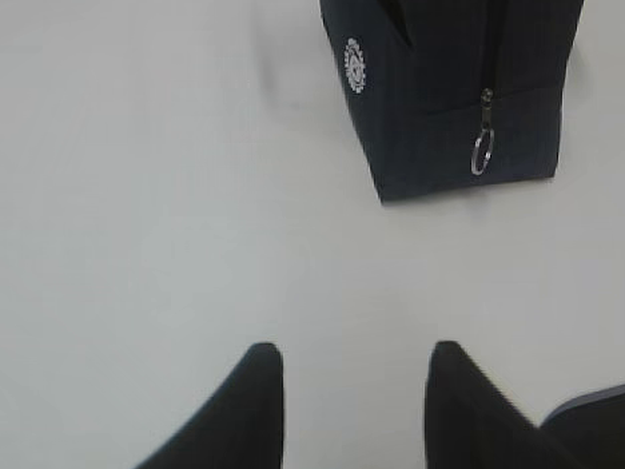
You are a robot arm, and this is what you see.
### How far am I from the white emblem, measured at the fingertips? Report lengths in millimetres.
316 mm

